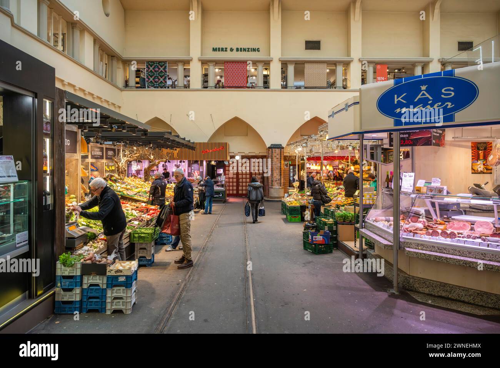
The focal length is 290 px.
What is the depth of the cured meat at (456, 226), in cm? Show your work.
Edge pixels: (446, 224), (470, 227)
Real span ≈ 35.4 cm
Span in pixels = √((470 - 446)² + (227 - 224)²) = 24 px
Depth = focal length · real span / span in pixels = 290 · 35.4 / 24 = 427.8 cm
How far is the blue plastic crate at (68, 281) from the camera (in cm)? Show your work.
Edge pixels: (55, 282), (81, 282)
Real span ≈ 32.9 cm
Span in pixels = 81 - 55 = 26 px
Depth = focal length · real span / span in pixels = 290 · 32.9 / 26 = 367.0 cm
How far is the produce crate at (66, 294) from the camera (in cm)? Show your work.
Edge pixels: (55, 294), (81, 294)
Real span ≈ 33.0 cm
Span in pixels = 81 - 55 = 26 px
Depth = focal length · real span / span in pixels = 290 · 33.0 / 26 = 368.1 cm
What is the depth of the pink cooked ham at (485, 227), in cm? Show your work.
Edge pixels: (473, 227), (494, 227)
Real span ≈ 28.5 cm
Span in pixels = 494 - 473 = 21 px
Depth = focal length · real span / span in pixels = 290 · 28.5 / 21 = 393.6 cm
